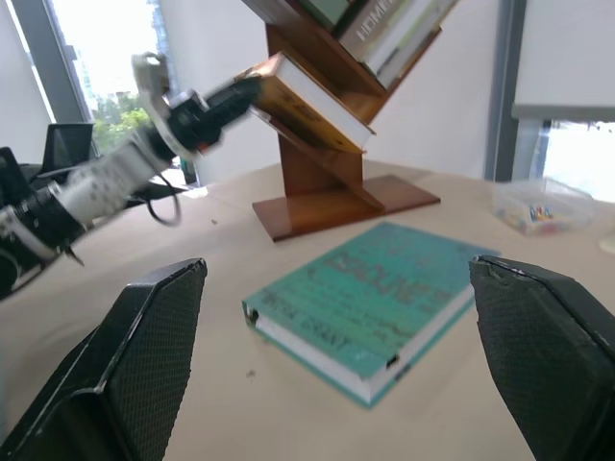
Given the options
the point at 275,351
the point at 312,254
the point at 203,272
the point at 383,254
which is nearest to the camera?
the point at 203,272

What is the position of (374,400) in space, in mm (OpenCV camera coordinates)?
(55, 131, 286)

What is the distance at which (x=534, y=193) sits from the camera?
0.546 meters

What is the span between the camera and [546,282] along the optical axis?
74 mm

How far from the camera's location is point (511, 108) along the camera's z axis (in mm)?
831

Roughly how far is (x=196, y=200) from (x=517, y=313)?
0.762m

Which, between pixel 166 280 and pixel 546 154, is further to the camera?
pixel 546 154

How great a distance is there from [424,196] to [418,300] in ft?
1.089

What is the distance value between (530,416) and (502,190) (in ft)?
1.798

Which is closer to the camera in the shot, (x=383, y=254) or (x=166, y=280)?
(x=166, y=280)

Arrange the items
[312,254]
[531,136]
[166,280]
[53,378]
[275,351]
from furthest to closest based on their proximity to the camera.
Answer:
[531,136], [312,254], [275,351], [166,280], [53,378]

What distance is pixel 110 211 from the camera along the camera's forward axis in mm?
403

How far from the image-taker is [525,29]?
0.786 metres

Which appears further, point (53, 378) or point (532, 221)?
point (532, 221)

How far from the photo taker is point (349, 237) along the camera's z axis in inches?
21.61

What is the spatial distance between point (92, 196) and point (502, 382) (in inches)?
16.11

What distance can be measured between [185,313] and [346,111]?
1.369 ft

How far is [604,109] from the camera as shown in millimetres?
703

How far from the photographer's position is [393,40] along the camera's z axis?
510mm

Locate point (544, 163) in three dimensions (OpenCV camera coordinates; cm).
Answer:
(59.2, -16.3, 91.3)

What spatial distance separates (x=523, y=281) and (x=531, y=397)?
0.022m

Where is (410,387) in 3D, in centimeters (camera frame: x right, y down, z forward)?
(8.6, 12.5, 29.7)

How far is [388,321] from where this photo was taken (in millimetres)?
327
